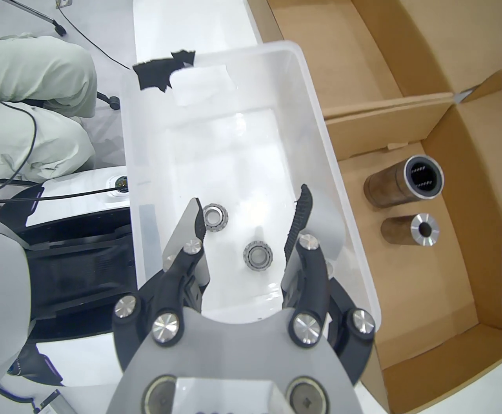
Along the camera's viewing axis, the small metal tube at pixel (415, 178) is 8in out.
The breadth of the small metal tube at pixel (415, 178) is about 2in.
